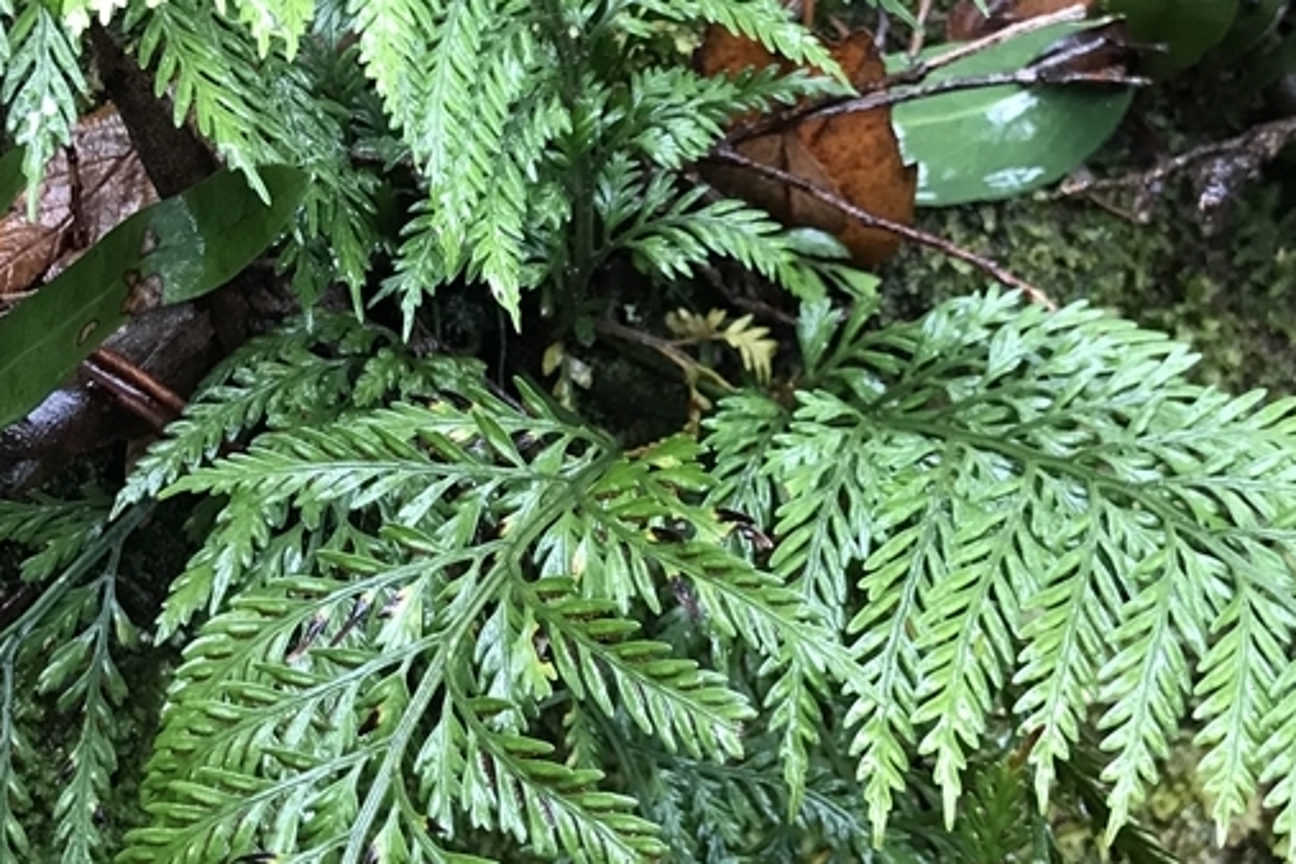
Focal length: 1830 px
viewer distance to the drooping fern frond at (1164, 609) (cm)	35.0
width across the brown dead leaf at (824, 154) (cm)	4.4
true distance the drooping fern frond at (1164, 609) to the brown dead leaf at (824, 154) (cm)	15.0
